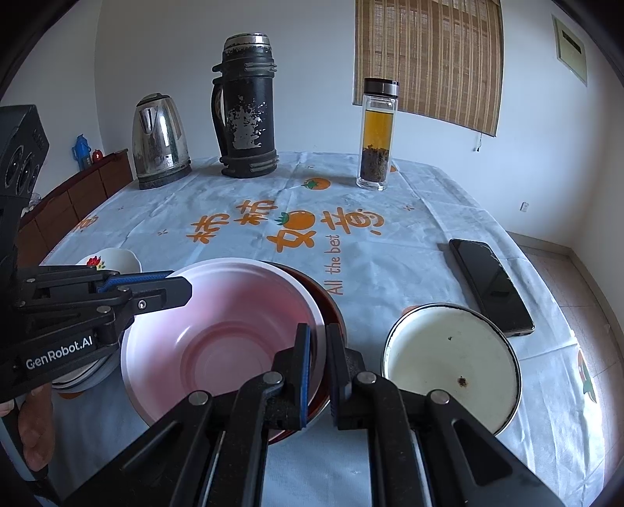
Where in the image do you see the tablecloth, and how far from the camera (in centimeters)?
(409,242), 30.4 centimeters

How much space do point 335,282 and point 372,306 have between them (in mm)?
47

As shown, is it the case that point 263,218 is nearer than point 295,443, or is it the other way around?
point 295,443

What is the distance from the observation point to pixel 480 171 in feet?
4.927

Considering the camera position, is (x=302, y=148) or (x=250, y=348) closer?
(x=250, y=348)

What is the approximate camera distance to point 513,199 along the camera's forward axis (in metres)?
1.566

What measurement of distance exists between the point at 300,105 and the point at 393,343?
68.74 inches

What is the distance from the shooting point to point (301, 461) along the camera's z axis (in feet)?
0.384

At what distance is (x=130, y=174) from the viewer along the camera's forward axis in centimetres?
177.0

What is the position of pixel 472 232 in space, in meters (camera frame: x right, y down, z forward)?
(0.263, -0.060, 0.334)

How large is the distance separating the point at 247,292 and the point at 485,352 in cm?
18.5

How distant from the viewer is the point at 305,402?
0.240 ft

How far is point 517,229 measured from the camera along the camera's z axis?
1.728 m

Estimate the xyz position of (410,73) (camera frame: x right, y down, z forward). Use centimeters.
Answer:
(67.4, -137.8, 116.4)

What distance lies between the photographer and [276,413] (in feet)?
0.221

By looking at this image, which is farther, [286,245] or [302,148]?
[302,148]

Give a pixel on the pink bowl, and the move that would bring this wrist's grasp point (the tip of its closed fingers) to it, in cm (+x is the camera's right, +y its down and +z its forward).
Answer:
[218, 343], offset (-7.1, 1.7, 2.9)

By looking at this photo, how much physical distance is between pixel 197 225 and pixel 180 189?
205mm

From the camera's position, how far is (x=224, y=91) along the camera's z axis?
37.1 centimetres

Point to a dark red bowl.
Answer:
(327, 308)
